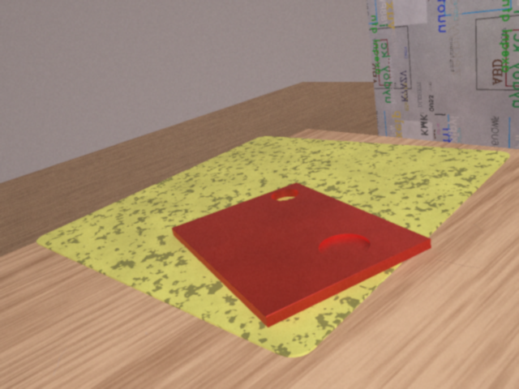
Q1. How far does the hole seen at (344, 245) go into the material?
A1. 3 millimetres

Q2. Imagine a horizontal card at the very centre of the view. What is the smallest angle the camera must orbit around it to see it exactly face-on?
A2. 69 deg

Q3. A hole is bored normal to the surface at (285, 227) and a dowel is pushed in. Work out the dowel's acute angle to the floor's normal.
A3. 0 deg

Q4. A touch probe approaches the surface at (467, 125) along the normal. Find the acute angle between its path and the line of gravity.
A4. 90 deg

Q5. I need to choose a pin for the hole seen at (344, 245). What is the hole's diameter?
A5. 43 millimetres

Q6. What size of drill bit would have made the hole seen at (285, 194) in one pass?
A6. 31 millimetres

